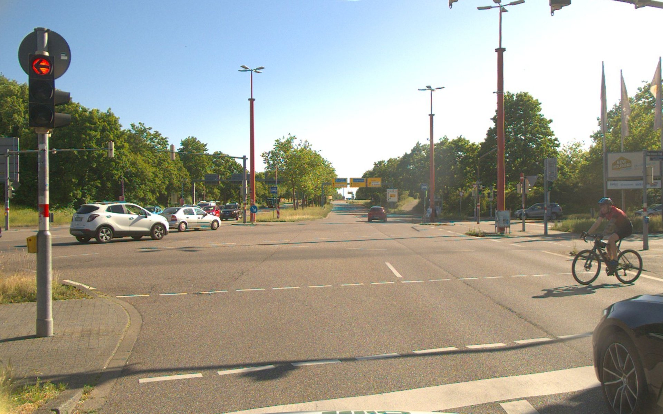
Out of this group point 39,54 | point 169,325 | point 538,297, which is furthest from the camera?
point 538,297

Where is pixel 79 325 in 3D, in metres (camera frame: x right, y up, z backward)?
(-3.40, -1.54, -7.36)

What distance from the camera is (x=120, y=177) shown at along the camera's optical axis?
73.4 m

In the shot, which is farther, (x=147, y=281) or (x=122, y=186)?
(x=122, y=186)

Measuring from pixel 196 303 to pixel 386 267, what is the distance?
6034 mm

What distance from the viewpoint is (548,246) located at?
21406mm

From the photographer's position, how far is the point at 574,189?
2661 inches

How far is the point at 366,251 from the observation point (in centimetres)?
1877

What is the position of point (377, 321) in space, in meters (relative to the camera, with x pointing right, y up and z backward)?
(0.56, -1.54, -7.68)

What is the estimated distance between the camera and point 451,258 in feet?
54.1

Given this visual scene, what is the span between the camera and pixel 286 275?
494 inches

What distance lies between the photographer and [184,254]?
1746cm

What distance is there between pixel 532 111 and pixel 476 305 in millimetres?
60300

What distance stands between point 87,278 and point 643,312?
35.8ft

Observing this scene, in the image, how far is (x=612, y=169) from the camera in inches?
1376

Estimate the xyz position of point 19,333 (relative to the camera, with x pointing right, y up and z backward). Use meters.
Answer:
(-3.89, -1.52, -6.83)

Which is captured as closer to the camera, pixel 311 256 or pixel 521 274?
pixel 521 274

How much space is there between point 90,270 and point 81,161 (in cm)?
5365

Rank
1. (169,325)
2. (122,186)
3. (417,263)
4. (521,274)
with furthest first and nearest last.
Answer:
1. (122,186)
2. (417,263)
3. (521,274)
4. (169,325)

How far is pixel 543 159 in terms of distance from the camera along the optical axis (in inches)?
2492

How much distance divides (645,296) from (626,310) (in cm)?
17

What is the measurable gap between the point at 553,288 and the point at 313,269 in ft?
17.9

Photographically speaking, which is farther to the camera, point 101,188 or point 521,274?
point 101,188
